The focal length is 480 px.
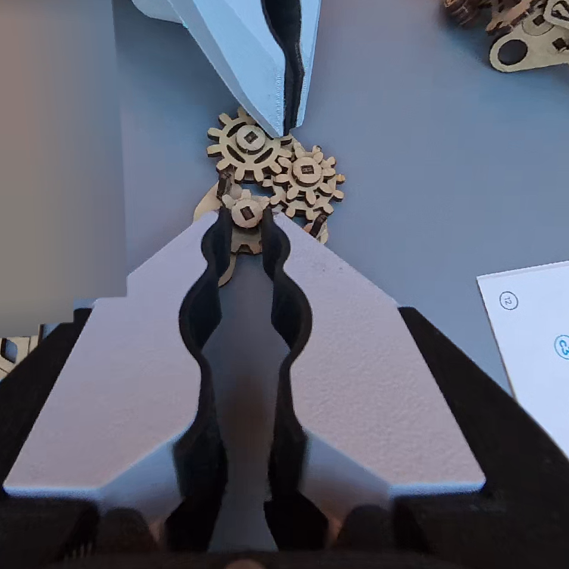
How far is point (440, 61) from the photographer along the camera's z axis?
0.626 feet

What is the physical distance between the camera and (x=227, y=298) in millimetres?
156

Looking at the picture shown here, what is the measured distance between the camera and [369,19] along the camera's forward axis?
0.626 ft

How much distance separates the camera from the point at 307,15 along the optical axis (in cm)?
14.2

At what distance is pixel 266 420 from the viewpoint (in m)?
0.150

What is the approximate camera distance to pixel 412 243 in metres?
0.171

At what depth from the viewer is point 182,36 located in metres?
0.176

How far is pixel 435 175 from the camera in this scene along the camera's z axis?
0.586 ft

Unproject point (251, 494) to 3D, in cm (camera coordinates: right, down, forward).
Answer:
(-1.1, 6.0, 14.4)

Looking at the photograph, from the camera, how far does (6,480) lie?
6.4 cm
